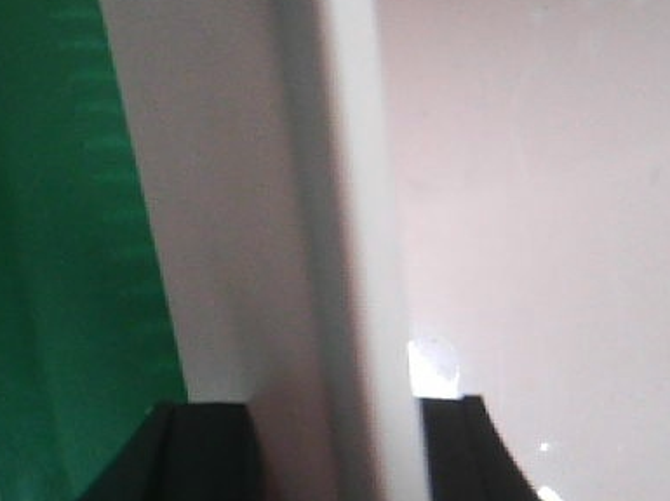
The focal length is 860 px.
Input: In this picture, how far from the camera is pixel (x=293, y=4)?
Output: Roughly 78 millimetres from the viewpoint.
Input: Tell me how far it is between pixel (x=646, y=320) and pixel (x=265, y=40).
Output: 169 millimetres
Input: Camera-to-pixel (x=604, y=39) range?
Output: The camera is 218 millimetres from pixel (x=604, y=39).
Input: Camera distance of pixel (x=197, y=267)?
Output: The camera is 139 millimetres from pixel (x=197, y=267).
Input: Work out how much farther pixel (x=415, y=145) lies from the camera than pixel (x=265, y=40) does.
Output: Close to 107 millimetres.
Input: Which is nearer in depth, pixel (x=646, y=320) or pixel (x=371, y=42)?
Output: Pixel (x=371, y=42), it seems.
